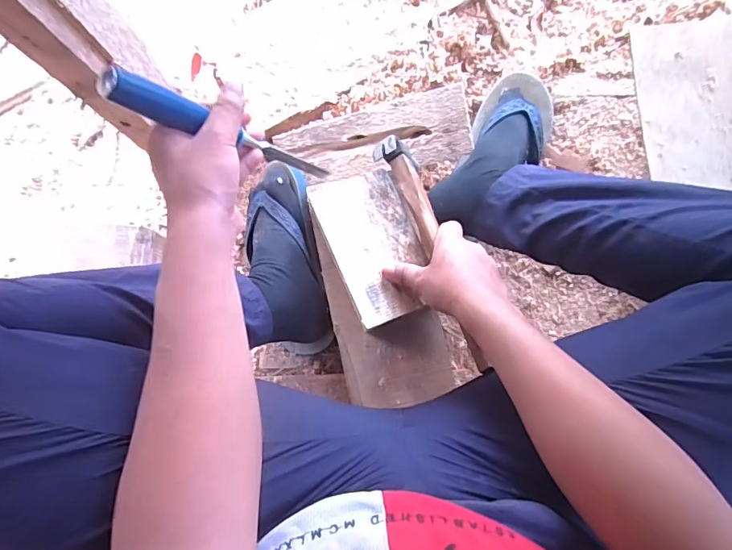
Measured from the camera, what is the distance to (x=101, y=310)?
356 millimetres

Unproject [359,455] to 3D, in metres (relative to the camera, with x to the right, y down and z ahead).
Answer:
(-0.005, 0.137, 0.353)

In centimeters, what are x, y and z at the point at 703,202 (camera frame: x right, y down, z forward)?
(30.1, -6.4, 41.2)

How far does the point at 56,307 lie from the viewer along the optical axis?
33.4 cm

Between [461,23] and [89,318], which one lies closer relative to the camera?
[89,318]

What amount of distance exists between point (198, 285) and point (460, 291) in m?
0.21

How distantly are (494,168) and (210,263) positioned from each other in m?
0.36

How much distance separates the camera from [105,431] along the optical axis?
29.3 centimetres

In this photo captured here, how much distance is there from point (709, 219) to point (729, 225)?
15mm

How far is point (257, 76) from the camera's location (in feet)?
2.00

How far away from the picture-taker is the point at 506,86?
607 millimetres

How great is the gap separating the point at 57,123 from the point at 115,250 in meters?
0.44

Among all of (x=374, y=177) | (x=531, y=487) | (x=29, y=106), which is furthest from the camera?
(x=29, y=106)

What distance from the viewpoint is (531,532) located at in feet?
0.99

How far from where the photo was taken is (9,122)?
33.50 inches

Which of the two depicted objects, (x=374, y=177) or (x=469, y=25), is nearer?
(x=374, y=177)

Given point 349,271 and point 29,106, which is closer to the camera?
point 349,271

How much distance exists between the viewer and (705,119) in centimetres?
55.9

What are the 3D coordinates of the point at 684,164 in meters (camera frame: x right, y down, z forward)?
(0.381, -0.132, 0.553)

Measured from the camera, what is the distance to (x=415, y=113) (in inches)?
22.76

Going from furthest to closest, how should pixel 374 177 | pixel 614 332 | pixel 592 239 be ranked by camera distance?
pixel 374 177, pixel 592 239, pixel 614 332

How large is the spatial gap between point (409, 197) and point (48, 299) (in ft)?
1.11

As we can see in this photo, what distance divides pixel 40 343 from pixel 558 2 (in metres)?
0.74
